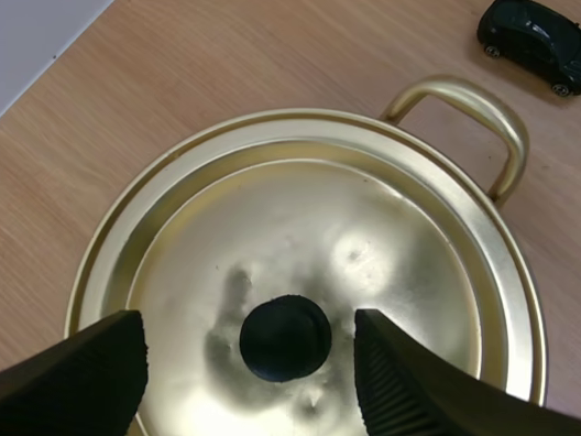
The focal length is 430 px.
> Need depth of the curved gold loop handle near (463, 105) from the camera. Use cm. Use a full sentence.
The scene depth at the curved gold loop handle near (463, 105) is 14.4 centimetres.
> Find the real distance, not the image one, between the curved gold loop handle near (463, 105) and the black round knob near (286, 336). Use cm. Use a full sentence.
Measured in 3D, the distance from the curved gold loop handle near (463, 105) to the black round knob near (286, 336) is 9.6 centimetres.
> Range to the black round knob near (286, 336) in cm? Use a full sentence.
The black round knob near (286, 336) sits 13.1 centimetres from the camera.
